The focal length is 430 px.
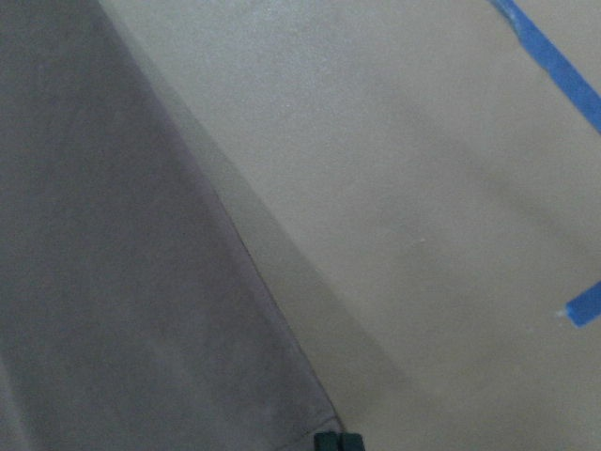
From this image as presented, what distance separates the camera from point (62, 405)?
0.655 feet

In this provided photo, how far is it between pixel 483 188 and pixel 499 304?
1.93 inches

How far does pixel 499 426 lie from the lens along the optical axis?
0.17m

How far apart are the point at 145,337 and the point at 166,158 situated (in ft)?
0.28

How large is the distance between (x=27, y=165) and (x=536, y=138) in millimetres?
244

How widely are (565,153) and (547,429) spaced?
11.2 centimetres

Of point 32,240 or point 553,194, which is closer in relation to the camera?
point 553,194

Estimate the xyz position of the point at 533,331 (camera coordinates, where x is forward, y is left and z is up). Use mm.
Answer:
(174, -93, -43)

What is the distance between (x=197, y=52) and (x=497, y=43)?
0.465 feet

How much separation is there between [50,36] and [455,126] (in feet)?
0.71

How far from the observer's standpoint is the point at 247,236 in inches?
7.86

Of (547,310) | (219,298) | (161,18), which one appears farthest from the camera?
(161,18)

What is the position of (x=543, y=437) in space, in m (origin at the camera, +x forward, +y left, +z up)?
(0.168, -0.094, -0.083)

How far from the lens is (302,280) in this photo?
0.19 meters

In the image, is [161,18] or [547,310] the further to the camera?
[161,18]

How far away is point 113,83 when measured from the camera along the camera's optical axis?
22.3 centimetres

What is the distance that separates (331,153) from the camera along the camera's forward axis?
199 millimetres

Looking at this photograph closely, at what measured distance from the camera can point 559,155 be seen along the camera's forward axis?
182 millimetres

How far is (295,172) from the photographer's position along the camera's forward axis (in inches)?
7.89

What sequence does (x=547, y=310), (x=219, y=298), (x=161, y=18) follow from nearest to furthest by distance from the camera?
(x=547, y=310), (x=219, y=298), (x=161, y=18)

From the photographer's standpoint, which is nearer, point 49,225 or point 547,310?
point 547,310

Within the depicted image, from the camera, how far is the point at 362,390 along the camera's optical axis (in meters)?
0.18

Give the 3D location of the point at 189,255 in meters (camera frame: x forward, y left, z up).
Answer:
(0.201, 0.052, -0.014)
